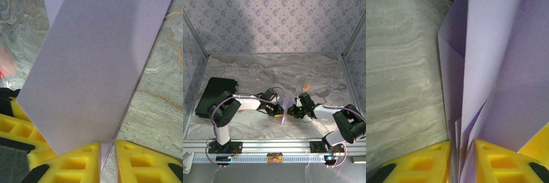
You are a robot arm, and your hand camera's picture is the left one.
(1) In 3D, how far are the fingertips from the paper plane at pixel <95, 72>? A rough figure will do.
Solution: Roughly 0.05 m
